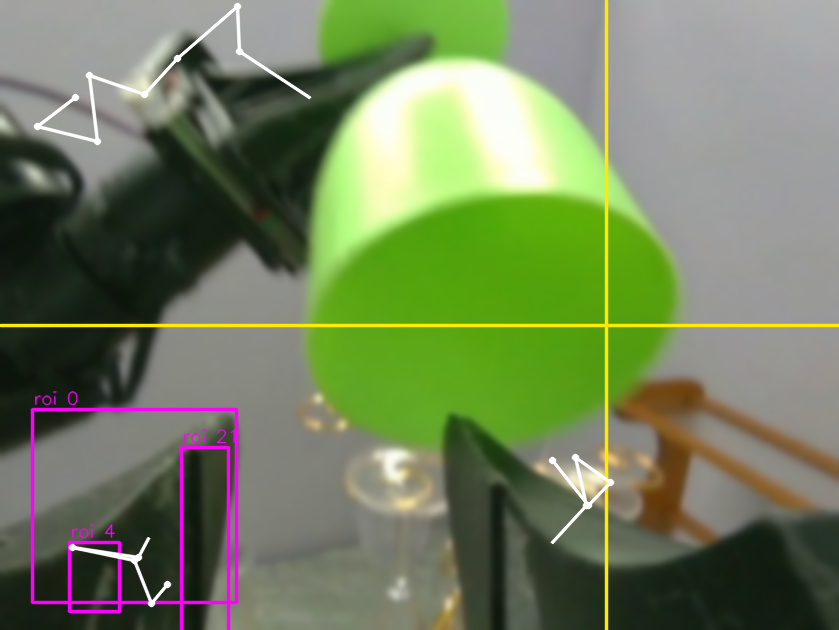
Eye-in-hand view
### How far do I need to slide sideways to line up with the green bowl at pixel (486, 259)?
1.2 in to the right to line up with the green bowl at pixel (486, 259).

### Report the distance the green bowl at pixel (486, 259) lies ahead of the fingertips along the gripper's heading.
The green bowl at pixel (486, 259): 0.7 in.

